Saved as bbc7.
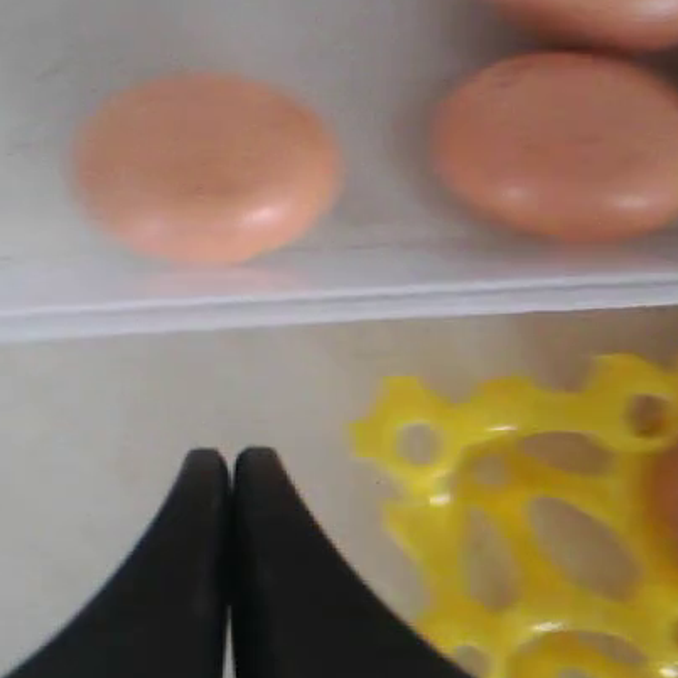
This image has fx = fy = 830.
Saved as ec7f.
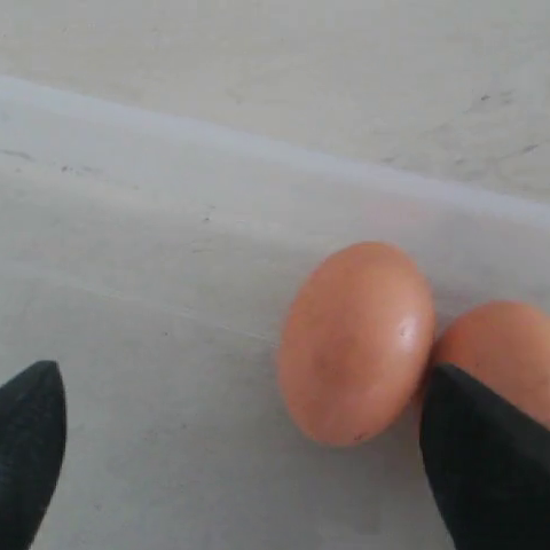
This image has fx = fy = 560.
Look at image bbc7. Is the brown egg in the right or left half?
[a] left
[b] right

[a]

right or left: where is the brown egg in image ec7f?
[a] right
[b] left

[a]

